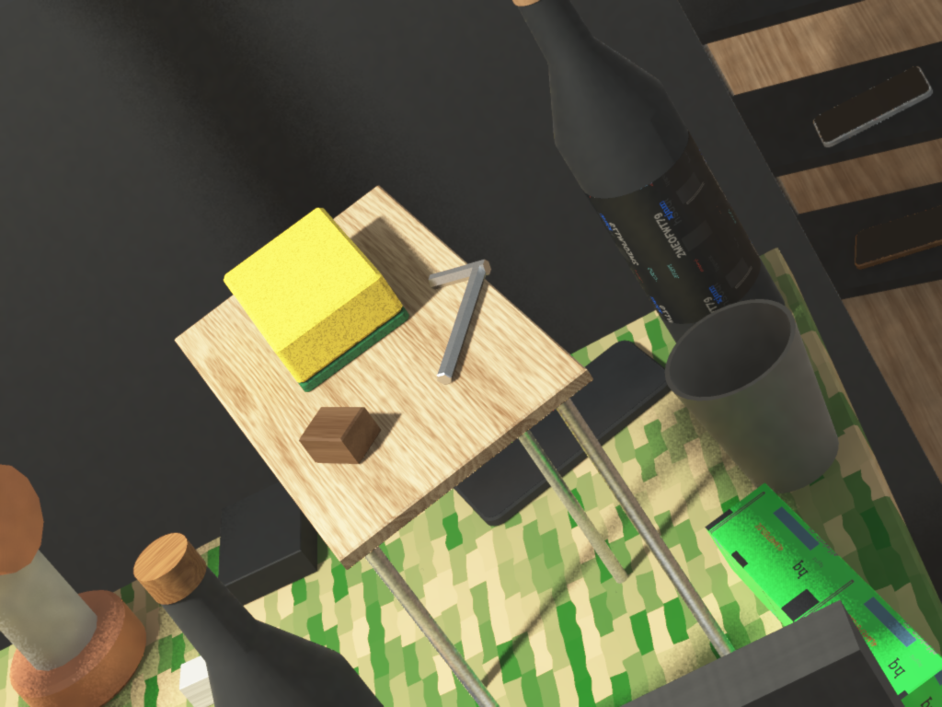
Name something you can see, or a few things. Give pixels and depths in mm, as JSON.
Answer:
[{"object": "sponge", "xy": [315, 298], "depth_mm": 1111}, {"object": "hex key", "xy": [464, 311], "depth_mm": 1082}]

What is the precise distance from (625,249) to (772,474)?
18.6cm

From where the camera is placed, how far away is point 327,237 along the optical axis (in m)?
1.151

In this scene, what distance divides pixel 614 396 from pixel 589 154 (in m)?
0.191

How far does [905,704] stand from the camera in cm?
113.7

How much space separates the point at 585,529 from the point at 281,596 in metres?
0.281

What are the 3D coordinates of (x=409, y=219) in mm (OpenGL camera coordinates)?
(-32, 71, -1188)

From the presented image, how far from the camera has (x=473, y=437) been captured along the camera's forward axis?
1.014 m

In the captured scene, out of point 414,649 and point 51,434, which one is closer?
point 414,649

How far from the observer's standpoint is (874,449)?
206.8cm

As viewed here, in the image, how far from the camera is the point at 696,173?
140.6 cm

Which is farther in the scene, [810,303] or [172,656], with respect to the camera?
[810,303]

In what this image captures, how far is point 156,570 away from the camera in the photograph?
106.2cm

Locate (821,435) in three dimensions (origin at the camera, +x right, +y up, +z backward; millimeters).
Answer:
(208, -49, -1336)

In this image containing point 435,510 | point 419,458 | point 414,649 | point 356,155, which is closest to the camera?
point 419,458

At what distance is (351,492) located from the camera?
1.030 m

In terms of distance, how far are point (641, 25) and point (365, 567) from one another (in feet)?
1.783

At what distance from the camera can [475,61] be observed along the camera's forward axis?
180.4 cm
